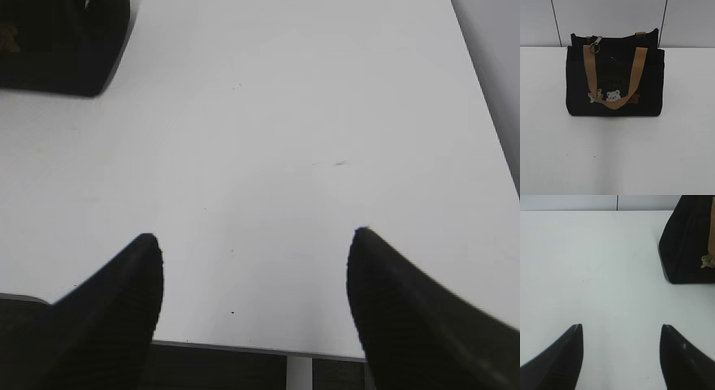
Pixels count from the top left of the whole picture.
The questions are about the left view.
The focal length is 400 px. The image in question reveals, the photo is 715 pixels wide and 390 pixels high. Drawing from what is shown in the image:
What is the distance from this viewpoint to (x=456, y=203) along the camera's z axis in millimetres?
405

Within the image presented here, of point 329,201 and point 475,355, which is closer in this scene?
point 475,355

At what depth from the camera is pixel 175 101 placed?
44.8cm

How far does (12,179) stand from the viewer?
0.38 meters

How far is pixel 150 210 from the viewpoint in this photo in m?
0.38

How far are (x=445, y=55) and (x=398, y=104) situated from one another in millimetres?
121

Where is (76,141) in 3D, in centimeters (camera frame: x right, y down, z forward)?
(-18.9, -4.0, 40.9)

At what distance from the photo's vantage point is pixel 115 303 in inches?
3.29

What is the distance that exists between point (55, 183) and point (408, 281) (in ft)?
1.22

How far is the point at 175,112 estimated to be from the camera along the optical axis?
1.441 ft

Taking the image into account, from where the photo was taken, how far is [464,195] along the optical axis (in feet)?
1.35

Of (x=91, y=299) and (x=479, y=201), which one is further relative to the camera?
(x=479, y=201)

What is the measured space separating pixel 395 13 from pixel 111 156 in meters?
0.43

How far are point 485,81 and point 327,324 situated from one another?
1.303 feet

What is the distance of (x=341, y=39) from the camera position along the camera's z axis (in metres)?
0.53

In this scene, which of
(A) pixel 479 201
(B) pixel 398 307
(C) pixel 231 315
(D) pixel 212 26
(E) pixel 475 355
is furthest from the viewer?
(D) pixel 212 26

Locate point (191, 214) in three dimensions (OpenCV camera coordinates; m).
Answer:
(-0.066, 0.032, 0.375)

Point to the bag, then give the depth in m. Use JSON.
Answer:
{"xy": [61, 45], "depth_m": 0.406}
